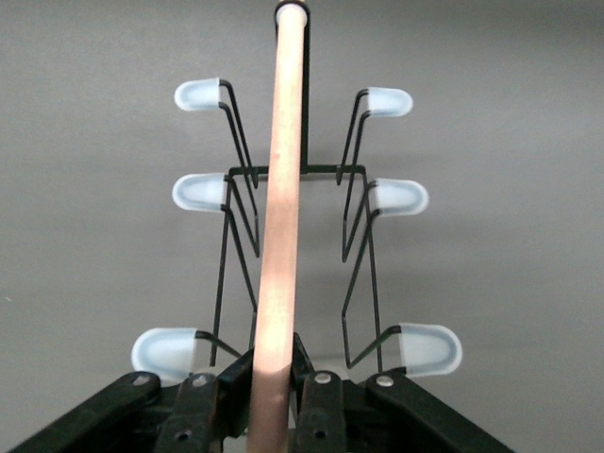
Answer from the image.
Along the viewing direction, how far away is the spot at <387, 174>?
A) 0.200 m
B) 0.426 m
B
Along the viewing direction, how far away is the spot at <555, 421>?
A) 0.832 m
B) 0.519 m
B
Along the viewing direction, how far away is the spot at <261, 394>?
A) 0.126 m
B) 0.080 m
A
